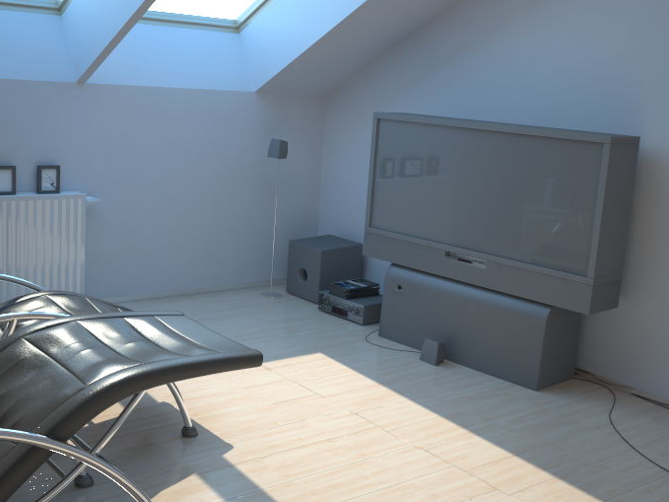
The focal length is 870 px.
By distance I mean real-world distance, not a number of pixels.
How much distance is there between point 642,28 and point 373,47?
2.03 m

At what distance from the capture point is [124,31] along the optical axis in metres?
5.09

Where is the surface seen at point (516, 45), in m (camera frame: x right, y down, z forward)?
(1.13, -1.27, 5.43)

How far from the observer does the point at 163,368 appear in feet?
9.03

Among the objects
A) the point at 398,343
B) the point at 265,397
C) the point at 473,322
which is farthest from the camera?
the point at 398,343

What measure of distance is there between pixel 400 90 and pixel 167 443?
3.33 metres

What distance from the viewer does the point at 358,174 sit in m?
6.68

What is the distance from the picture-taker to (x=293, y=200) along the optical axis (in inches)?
271

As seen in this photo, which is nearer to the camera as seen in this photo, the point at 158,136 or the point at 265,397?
the point at 265,397

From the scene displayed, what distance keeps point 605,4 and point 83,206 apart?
11.3 feet

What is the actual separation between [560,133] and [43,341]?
294cm

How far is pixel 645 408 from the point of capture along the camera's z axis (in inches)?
188

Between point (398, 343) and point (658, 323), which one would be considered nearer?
point (658, 323)

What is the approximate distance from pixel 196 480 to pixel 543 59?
326 cm

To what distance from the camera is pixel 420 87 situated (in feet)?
20.0

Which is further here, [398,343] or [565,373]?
[398,343]

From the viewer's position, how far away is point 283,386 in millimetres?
4709

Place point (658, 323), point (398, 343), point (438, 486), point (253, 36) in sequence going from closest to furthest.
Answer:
point (438, 486), point (658, 323), point (398, 343), point (253, 36)

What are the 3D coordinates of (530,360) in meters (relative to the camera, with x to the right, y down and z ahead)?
(1.10, 0.61, 4.92)

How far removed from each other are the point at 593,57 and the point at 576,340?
1.64 m

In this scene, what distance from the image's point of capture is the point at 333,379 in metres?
4.87

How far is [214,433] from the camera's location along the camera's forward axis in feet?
13.2

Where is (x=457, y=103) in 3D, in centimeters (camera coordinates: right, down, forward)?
(82, -99, 584)
